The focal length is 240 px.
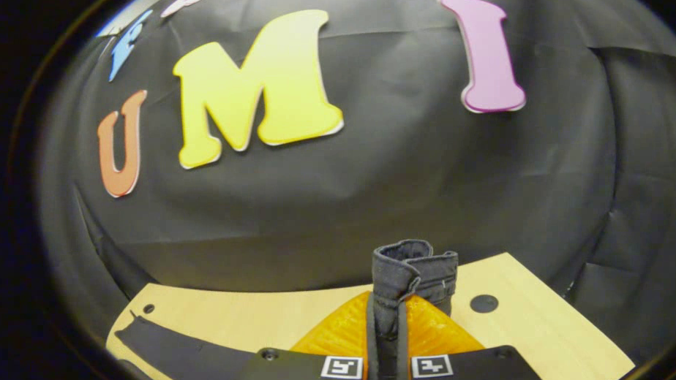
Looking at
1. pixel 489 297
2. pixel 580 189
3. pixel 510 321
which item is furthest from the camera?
pixel 580 189

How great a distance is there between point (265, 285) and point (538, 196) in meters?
0.768

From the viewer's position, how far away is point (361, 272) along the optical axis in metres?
0.501

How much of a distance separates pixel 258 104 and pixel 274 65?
92 mm

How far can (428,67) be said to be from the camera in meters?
0.388

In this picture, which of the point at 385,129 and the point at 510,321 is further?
the point at 385,129

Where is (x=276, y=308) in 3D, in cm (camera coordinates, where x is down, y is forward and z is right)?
(27.6, 42.6, -14.2)

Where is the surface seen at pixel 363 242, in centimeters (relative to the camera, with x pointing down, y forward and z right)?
(12.8, 48.5, 5.3)

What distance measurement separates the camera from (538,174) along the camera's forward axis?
45.9cm

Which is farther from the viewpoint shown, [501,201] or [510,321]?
[501,201]

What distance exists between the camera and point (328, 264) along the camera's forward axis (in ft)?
1.633

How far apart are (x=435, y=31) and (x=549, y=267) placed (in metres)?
0.926

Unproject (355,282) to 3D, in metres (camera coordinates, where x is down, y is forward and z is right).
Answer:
(0.243, 0.509, 0.034)

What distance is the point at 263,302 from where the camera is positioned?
1.470 feet

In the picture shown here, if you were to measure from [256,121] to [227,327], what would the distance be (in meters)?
0.454

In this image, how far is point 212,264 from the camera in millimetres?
486

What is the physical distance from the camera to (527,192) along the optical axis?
0.474 metres

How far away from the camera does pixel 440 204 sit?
0.471 m

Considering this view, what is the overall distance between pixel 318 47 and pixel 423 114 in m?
0.260

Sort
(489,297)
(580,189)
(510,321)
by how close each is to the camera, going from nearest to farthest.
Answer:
(510,321) → (489,297) → (580,189)

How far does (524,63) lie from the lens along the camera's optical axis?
0.363m

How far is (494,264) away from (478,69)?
0.512m
